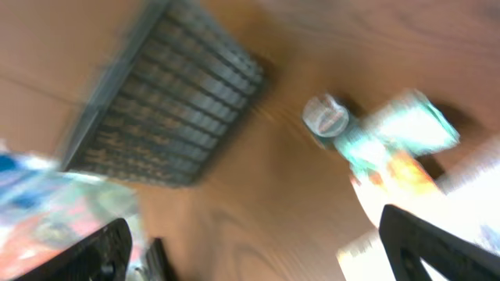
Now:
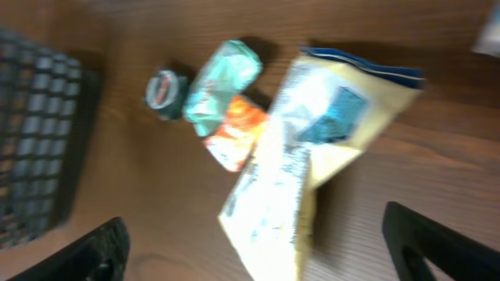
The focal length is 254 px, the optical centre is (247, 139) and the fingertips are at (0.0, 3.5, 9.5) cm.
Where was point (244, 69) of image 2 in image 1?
[430, 136]
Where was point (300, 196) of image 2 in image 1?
out of view
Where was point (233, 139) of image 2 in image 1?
[385, 189]
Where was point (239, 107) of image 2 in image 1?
[405, 168]
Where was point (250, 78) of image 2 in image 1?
[434, 148]
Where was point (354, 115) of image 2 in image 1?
out of view
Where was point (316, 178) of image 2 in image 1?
out of view
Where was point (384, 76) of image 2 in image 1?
out of view
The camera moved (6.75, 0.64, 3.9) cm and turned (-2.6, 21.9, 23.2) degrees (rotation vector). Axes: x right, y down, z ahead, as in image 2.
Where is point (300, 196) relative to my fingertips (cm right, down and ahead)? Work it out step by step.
Match in image 1: out of view, so can't triangulate
Estimated depth ≈ 16.9 cm
Right of the camera = (x − centre x) × depth / focal length = (300 − 247) × 16.9 / 254 = 3.5 cm
Down from the camera = (y − centre y) × depth / focal length = (196 − 139) × 16.9 / 254 = 3.8 cm
Offset = (right, down, depth) − fingertips = (3.5, 3.8, 16.9) − (0.0, 3.5, 9.5) = (3.5, 0.3, 7.4) cm
Between the fingers? no
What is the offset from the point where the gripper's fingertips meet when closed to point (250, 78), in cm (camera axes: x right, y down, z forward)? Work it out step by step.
Match in image 1: (434, 148)
Lens distortion: small
Without the rotation = (434, 148) rotated by (2.6, -21.9, -23.2) degrees = (304, 91)
Shift in x = 304 − 250 = 54 px
Pixels from centre = 304 − 247 = 57 px
Depth = (focal length × move right − pixels from centre × move ahead) / shift = (254 × 6.75 − 57 × 3.9) / 54 = (1714.5 − 222.3) / 54 = 1492.2 / 54 = 27.6 cm
Right of the camera = (x − centre x) × depth / focal length = (250 − 247) × 27.6 / 254 = 0.3 cm
Down from the camera = (y − centre y) × depth / focal length = (78 − 139) × 27.6 / 254 = -6.6 cm
Offset = (right, down, depth) − fingertips = (0.3, -6.6, 27.6) − (0.0, 3.5, 9.5) = (0.3, -10.1, 18.1) cm
Between the fingers? no
